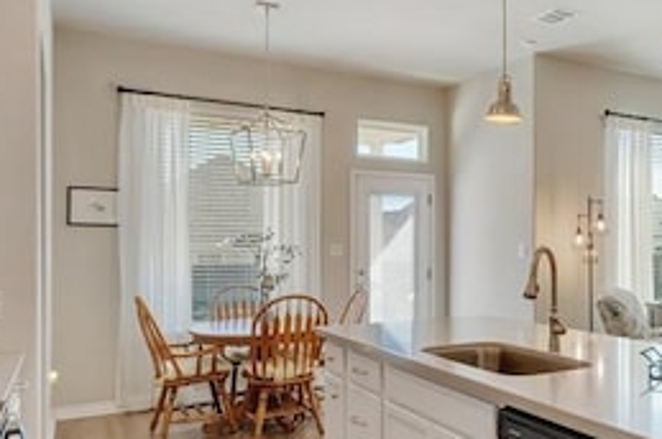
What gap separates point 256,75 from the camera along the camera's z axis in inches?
245

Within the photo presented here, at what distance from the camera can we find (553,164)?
221 inches

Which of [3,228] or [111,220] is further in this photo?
[111,220]

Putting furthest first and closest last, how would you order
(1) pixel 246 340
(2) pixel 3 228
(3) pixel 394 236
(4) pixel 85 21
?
(3) pixel 394 236 → (4) pixel 85 21 → (1) pixel 246 340 → (2) pixel 3 228

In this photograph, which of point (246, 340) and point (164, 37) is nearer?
point (246, 340)

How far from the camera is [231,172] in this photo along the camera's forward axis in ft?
19.9

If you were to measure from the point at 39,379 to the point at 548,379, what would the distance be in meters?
2.33

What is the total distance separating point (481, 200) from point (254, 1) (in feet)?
8.62

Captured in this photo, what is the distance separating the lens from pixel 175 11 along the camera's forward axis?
203 inches

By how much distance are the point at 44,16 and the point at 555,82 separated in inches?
144

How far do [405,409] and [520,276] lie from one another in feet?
10.8

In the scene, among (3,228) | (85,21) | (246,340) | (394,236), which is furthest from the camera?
(394,236)

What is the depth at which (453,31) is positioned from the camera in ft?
16.7

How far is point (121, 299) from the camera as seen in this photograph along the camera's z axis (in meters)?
5.72

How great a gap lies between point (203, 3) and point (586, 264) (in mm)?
3610

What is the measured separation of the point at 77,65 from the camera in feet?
19.0

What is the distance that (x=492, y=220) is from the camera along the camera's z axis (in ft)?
19.8

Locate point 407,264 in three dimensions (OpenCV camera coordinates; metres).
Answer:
(0.79, 0.43, 6.65)

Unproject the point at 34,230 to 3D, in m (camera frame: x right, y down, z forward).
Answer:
(-1.14, 0.06, 3.25)

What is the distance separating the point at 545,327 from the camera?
10.5 ft

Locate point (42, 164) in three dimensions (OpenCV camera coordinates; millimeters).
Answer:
(-1214, -237, 3556)

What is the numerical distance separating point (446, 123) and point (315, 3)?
2426 millimetres

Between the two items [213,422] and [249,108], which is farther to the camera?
[249,108]
